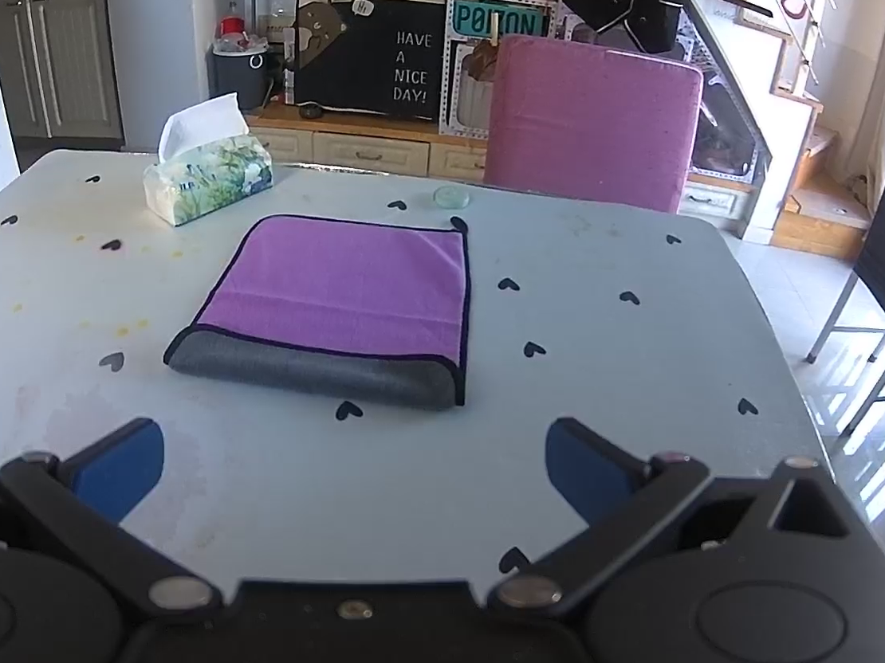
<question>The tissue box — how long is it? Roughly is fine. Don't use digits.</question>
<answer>nineteen centimetres</answer>
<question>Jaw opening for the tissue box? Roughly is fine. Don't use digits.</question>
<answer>nine centimetres</answer>
